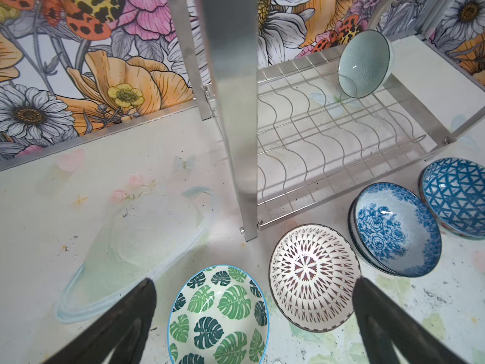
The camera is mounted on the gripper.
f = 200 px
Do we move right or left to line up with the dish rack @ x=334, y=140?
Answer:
right
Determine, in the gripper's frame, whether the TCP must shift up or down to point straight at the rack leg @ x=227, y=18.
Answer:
up
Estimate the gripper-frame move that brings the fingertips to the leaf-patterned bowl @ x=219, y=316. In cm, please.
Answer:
left by 4.9, then down by 20.9, then forward by 11.4
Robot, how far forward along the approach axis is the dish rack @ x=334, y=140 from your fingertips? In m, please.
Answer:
0.348
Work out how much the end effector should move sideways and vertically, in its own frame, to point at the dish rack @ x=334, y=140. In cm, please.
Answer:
right by 17.0, then down by 4.3
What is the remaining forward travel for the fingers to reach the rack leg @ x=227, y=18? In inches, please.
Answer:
0.8
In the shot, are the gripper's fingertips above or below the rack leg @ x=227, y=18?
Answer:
below
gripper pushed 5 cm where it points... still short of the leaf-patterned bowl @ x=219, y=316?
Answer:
yes
